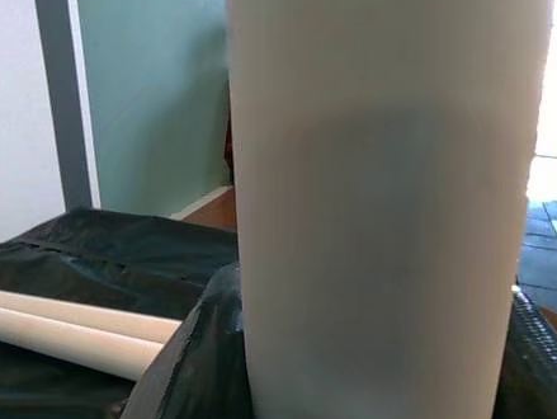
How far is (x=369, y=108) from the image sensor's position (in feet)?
0.181

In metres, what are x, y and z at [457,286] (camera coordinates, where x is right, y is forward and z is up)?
(0.019, 0.054, -0.008)

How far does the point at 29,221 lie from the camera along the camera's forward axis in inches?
34.59

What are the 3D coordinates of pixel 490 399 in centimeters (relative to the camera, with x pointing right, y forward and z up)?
(2.6, 6.1, -2.3)

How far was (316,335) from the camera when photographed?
0.184 feet

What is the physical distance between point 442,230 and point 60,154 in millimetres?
963

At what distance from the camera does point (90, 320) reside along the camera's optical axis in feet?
1.786

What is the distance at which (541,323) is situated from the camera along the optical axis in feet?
0.221

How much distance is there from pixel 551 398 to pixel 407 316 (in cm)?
2.1

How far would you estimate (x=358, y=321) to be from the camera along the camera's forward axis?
5.4cm

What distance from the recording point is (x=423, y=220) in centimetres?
5.4

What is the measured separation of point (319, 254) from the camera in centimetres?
5.5

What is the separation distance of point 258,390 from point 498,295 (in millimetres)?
31

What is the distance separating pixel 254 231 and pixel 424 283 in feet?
0.065

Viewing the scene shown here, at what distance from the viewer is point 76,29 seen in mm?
928

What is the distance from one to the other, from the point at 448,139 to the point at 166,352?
4.3 cm

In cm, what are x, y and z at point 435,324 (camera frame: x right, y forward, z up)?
(1.7, 5.4, -1.2)
